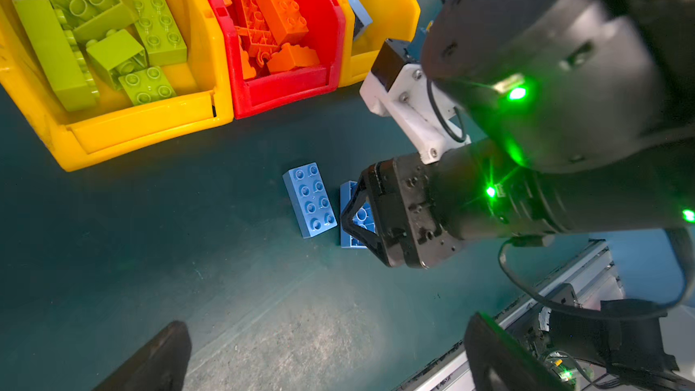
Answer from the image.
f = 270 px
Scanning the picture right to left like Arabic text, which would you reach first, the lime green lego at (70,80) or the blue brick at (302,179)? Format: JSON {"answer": "the blue brick"}
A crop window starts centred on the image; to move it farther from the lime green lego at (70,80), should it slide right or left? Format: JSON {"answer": "right"}
